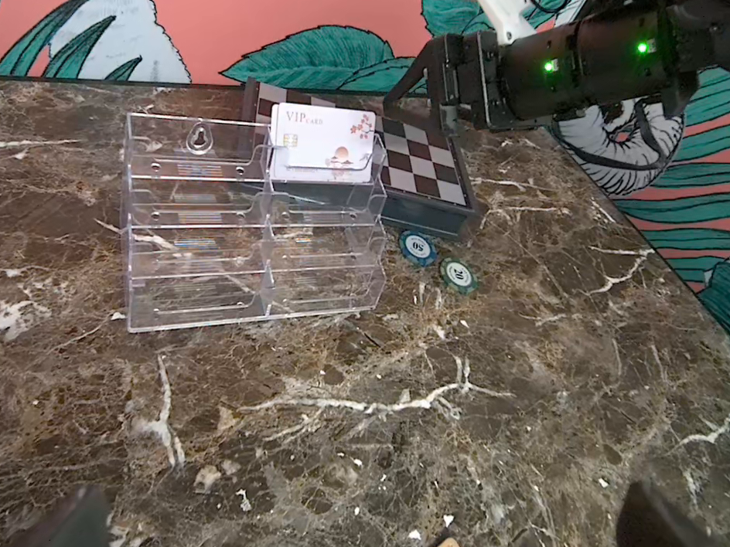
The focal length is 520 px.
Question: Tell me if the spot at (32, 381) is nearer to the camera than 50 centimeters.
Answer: yes

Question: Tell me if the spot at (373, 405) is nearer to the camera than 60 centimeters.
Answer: yes

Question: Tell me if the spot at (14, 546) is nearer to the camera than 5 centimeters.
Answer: no

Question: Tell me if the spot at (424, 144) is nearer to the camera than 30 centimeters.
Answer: no

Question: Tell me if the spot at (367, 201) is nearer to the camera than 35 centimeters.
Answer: no

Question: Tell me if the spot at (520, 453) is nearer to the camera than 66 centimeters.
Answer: yes

